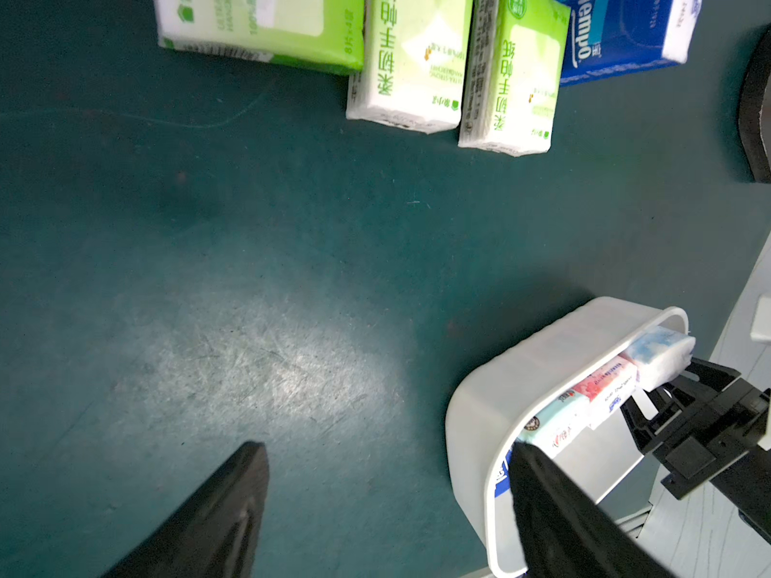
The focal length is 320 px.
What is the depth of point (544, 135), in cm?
19.0
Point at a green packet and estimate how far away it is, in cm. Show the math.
Location: (299, 32)
Endpoints: (158, 37), (362, 37)
Apparent span = 362 - 158 = 204 px
Real span ~ 7.0 cm
Distance = focal length * real span / apparent span = 320 * 7.0 / 204 = 11.0 cm
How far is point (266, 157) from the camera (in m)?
0.149
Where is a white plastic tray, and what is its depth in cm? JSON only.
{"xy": [505, 392], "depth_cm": 22.1}
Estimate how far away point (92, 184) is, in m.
0.123
